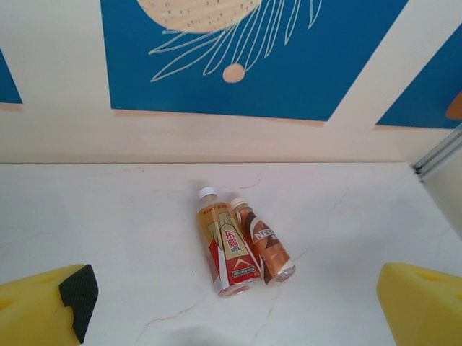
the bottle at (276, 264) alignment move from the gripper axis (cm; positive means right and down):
[7, 24]
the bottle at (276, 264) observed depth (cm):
44
